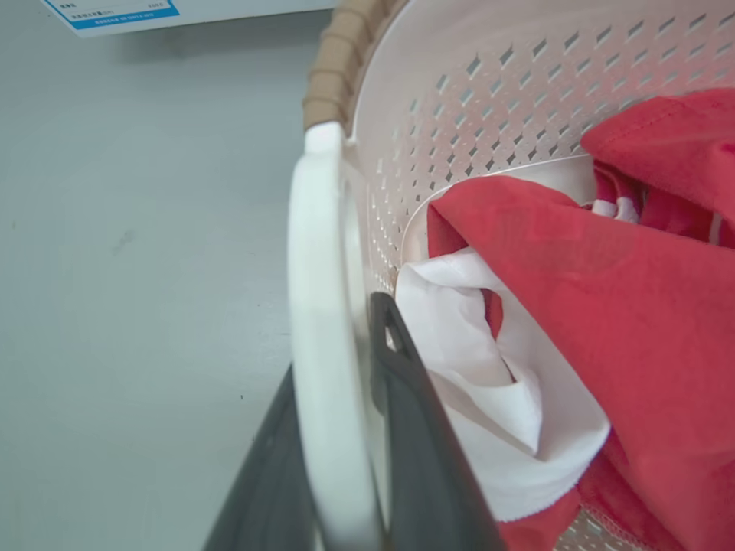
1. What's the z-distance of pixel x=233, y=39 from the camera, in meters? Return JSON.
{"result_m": 0.255}
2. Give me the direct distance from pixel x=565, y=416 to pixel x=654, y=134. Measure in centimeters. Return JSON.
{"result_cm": 13.7}
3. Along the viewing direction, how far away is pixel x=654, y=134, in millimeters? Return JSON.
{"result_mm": 175}
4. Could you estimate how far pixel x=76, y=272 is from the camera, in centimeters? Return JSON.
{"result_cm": 23.6}
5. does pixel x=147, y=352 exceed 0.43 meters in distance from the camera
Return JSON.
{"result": false}
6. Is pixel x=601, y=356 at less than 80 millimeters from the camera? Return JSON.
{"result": false}
